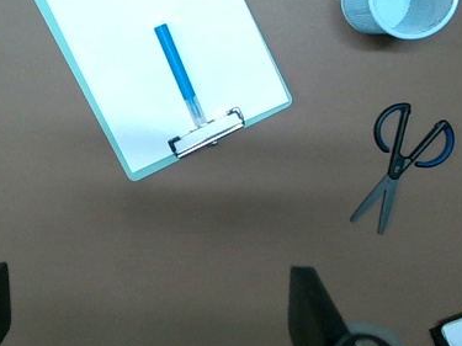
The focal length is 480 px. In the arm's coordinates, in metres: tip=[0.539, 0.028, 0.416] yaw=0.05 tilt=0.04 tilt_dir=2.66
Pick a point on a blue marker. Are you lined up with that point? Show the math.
Blue marker: at (164, 36)
Spot straight below the gripper: (184, 121)
Gap right in the picture ≈ -0.022 m
Gap up in the picture ≈ 0.102 m
Picture right, in the arm's axes = (cos(yaw), sin(yaw)) = (cos(0.05), sin(0.05)) = (0.999, 0.050)
Picture up, in the arm's axes = (-sin(yaw), cos(yaw)) = (-0.050, 0.999)
Move = gap right × picture right + gap up × picture up = -0.022 × (0.999, 0.050) + 0.102 × (-0.050, 0.999) = (-0.027, 0.101) m
New position = tip + move = (0.539, 0.028) + (-0.027, 0.101) = (0.512, 0.129) m
Length of the move = √((-0.027)² + 0.101²) = 0.105 m
Lined up (within 0.02 m)? 0.105 ≥ 0.02, so no
